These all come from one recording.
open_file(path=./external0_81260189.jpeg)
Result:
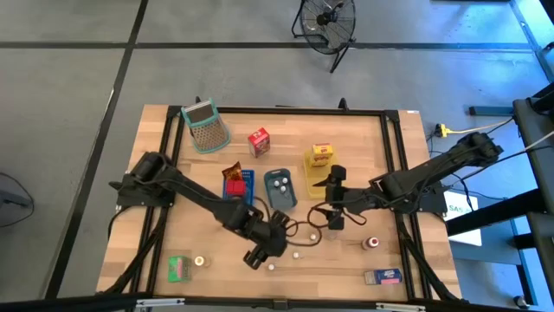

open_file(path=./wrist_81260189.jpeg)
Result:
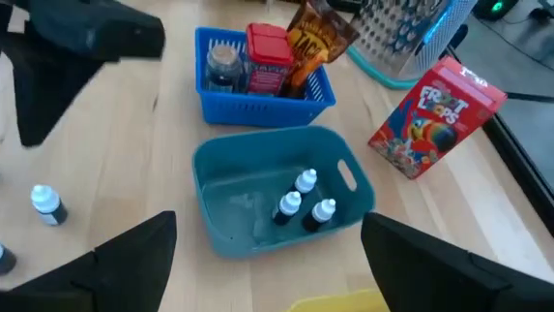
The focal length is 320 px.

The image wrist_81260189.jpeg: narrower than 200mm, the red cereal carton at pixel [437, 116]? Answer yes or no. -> Yes
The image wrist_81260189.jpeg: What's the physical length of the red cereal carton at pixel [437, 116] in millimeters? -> 124mm.
